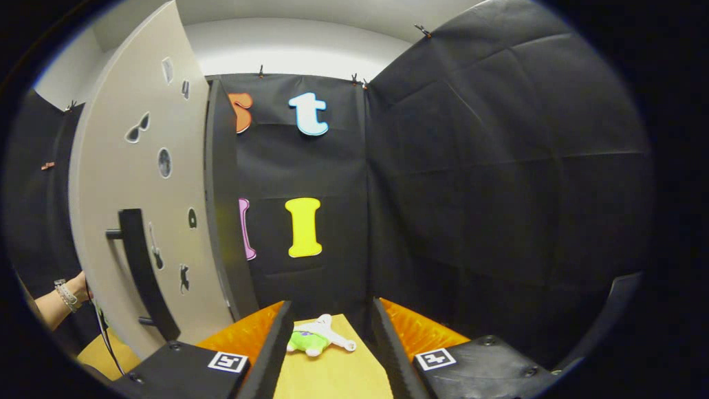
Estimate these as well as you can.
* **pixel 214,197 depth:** 399 mm.
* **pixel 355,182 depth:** 1095 mm.
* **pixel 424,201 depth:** 807 mm.
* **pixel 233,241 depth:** 526 mm.
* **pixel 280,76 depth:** 957 mm.
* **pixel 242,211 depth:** 847 mm.
